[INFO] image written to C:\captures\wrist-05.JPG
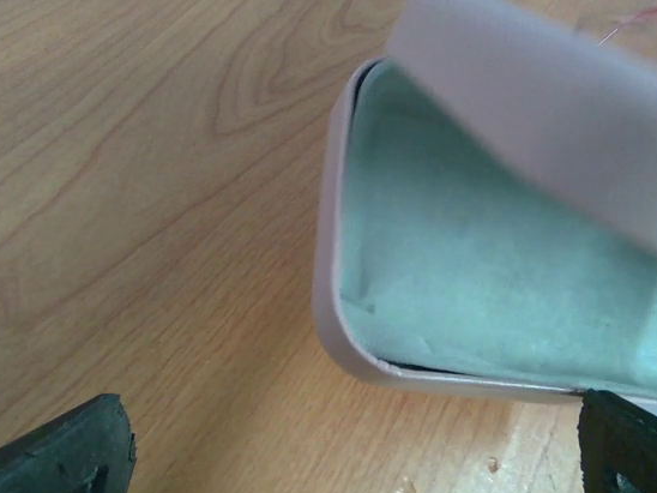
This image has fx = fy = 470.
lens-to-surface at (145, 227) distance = 15.3 cm
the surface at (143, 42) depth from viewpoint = 18.4 cm
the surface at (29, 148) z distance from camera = 15.0 cm
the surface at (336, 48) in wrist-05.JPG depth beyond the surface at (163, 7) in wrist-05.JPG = 3.0 cm
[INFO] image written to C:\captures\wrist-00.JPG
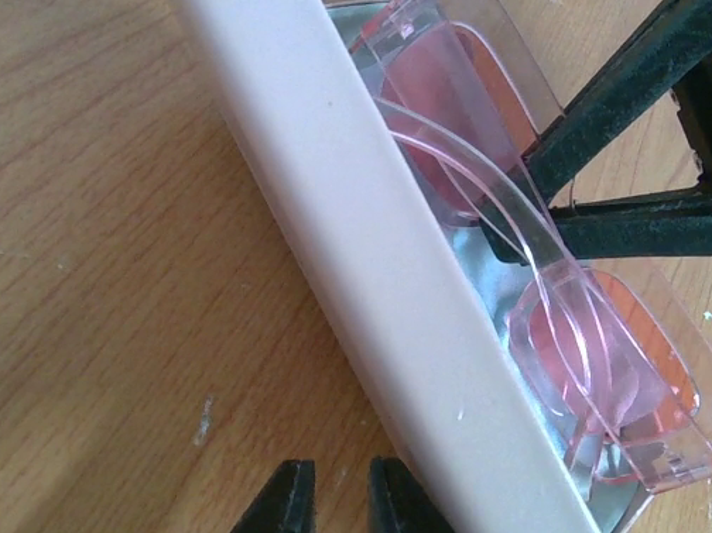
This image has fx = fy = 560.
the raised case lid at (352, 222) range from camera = 7.2 cm
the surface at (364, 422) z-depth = 13.6 cm
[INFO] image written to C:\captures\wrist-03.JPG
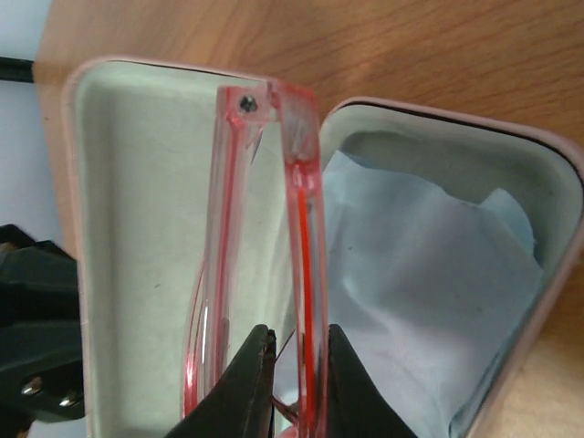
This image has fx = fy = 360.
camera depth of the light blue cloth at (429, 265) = 9.3 cm
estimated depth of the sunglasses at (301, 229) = 10.0 cm
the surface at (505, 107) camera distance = 8.3 cm
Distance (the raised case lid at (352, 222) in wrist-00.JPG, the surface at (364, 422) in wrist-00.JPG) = 7.8 cm
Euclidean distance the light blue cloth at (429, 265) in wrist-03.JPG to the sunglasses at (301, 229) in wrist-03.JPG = 3.5 cm
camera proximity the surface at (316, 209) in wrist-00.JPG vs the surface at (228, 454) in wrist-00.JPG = the surface at (316, 209) in wrist-00.JPG
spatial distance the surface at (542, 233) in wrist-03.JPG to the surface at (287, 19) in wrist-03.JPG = 11.0 cm
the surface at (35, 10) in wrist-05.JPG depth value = 17.2 cm
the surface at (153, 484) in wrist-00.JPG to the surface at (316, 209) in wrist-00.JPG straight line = 7.2 cm
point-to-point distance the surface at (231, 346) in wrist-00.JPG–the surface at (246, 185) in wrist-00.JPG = 4.1 cm
